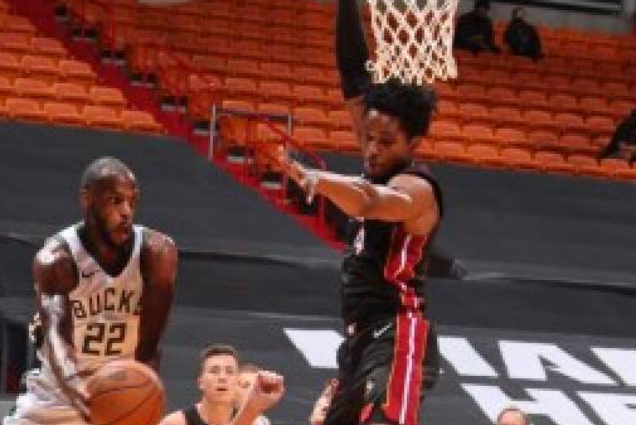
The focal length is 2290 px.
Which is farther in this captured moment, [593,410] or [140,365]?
[593,410]

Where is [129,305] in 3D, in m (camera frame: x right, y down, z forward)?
(-0.72, 0.35, 8.72)

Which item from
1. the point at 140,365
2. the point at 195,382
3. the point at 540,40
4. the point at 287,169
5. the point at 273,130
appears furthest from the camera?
the point at 540,40

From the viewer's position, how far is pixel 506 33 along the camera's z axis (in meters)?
31.7

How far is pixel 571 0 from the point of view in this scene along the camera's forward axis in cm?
3324

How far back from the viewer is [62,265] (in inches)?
340

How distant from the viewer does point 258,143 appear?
89.0 ft

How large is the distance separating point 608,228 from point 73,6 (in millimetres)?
7560

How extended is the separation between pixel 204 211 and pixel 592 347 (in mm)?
4500

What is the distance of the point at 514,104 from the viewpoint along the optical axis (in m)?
30.2

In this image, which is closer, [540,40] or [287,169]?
[287,169]

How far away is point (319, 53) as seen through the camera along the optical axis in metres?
30.2

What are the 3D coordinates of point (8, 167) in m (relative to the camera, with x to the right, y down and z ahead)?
(-3.32, -0.49, 24.45)

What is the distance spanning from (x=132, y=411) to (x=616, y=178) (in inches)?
831

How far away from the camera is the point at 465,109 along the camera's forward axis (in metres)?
29.5

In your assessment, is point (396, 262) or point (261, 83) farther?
point (261, 83)

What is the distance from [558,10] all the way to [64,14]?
7.77 metres

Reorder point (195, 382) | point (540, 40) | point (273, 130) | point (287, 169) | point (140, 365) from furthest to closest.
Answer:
point (540, 40) → point (273, 130) → point (195, 382) → point (140, 365) → point (287, 169)

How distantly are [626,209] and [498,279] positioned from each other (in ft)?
12.6

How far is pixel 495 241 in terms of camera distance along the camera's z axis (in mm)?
25744

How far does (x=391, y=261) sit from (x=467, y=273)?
16807mm

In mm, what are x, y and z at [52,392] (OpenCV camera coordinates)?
(-1028, 697, 8822)

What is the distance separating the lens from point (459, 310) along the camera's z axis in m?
23.2
